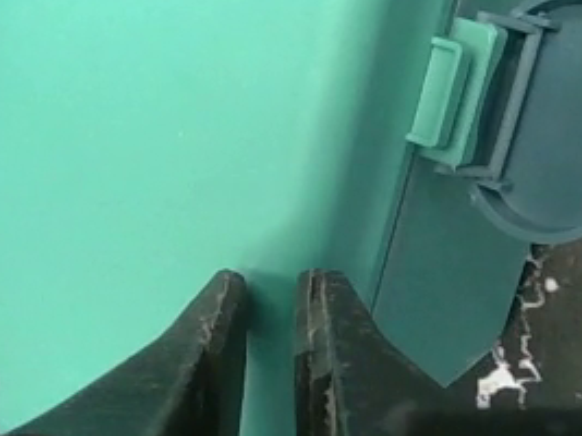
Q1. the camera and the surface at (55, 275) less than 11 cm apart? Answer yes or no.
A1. no

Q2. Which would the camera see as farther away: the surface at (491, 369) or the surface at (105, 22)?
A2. The surface at (491, 369), I'd say.

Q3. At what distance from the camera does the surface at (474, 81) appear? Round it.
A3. Maybe 14 cm.

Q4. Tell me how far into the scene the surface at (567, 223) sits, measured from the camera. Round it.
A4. 16 cm, roughly.

